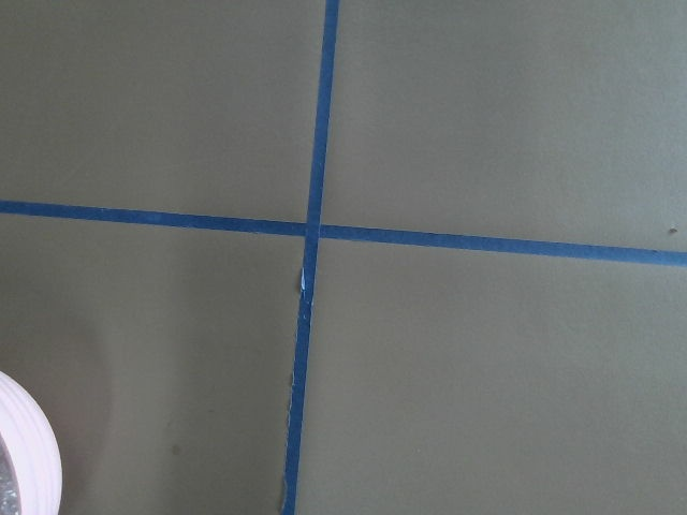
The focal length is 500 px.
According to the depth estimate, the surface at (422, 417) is 360 millimeters from the camera.
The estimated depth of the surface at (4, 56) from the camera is 392 millimeters.
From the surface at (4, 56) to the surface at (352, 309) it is 341 millimeters.
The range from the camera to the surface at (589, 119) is 367 millimeters.
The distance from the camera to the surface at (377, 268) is 368 millimeters.
